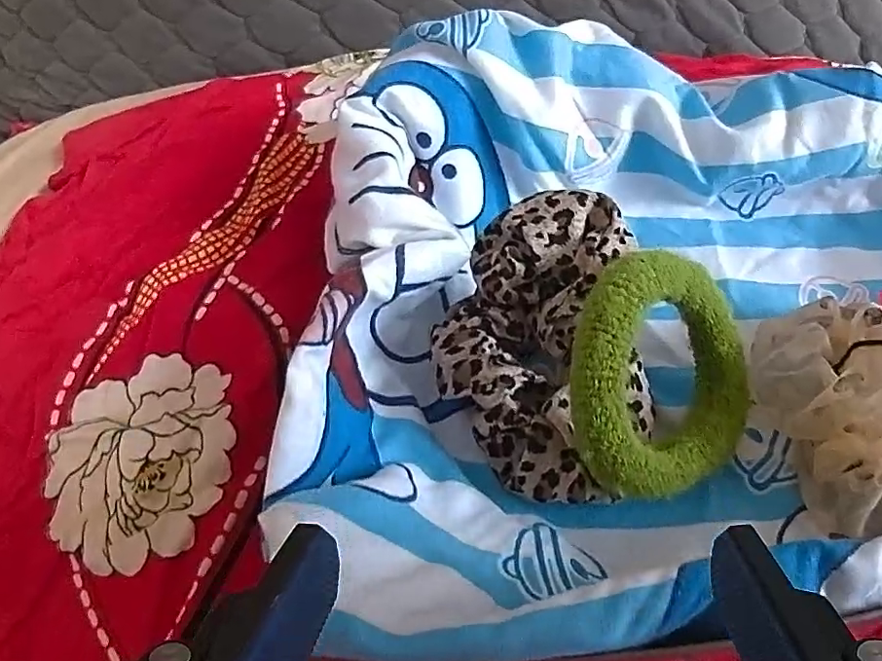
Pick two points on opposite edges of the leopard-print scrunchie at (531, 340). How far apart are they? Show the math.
Real size ≈ 10.3 cm
Edge pixels: (513, 492), (544, 191)
Size in the image = sqrt((544 - 513)^2 + (492 - 191)^2) = 303 px
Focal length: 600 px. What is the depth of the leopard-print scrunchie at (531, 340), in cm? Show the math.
Distance = focal length * real size / size in the image = 600 * 10.3 / 303 = 20.4 cm
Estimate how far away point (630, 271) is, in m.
0.168
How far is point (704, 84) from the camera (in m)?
0.265
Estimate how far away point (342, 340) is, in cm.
18.1
